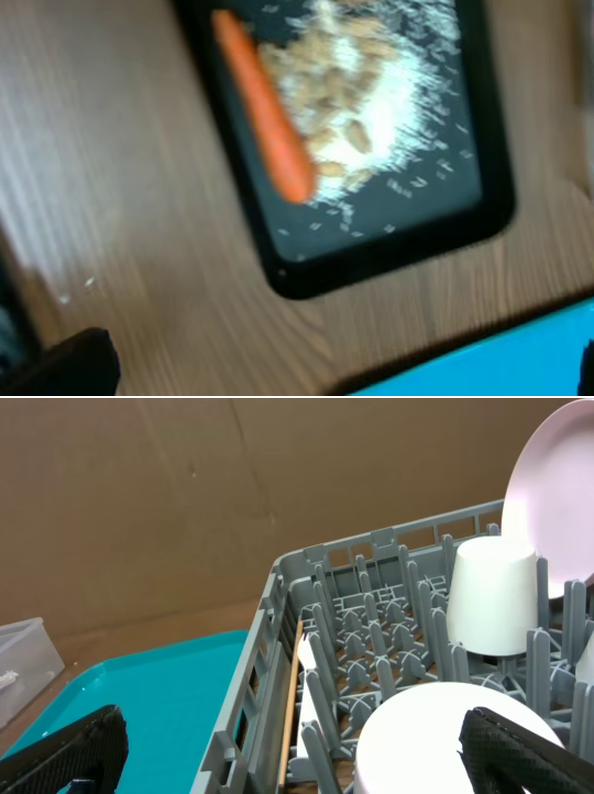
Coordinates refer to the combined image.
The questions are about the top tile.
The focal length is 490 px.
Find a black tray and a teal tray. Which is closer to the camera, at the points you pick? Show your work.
Black tray: pixel (484, 137), depth ≈ 36.8 cm
Teal tray: pixel (500, 394), depth ≈ 44.8 cm
Compare the depths: 36.8 < 44.8
Closer: black tray
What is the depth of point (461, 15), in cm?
33.9
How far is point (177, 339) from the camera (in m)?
0.378
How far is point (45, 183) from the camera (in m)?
0.328
